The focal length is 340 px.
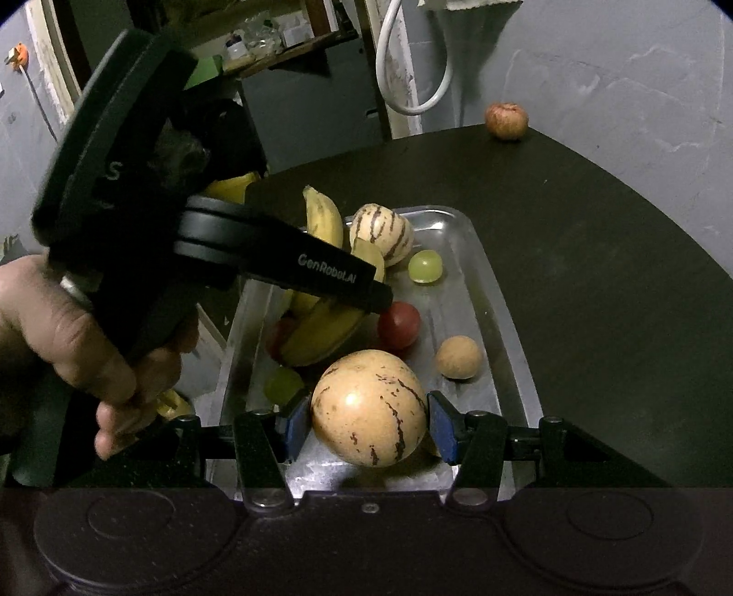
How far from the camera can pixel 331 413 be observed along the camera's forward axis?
0.405ft

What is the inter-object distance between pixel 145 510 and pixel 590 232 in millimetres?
373

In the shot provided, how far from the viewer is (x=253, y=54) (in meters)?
1.43

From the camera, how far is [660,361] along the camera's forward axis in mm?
186

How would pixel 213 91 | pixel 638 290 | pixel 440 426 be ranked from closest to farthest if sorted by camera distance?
pixel 440 426 < pixel 638 290 < pixel 213 91

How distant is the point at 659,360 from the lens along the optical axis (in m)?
0.19

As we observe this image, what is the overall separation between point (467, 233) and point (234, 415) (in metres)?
0.24

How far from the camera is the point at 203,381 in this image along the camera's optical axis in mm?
1135

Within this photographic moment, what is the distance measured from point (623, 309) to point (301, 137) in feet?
3.60

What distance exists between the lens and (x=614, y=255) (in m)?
0.26

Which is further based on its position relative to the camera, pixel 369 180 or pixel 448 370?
pixel 369 180

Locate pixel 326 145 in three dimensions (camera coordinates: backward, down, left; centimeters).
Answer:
(-108.1, -59.6, 14.8)

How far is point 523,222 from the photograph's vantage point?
309mm

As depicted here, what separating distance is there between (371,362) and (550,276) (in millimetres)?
203

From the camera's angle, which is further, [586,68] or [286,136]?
[286,136]

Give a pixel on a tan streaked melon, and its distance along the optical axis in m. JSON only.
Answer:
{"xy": [369, 407], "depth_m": 0.120}

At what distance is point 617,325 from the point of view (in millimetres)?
215

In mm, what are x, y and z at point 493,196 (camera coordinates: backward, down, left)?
(-346, -134, -136)
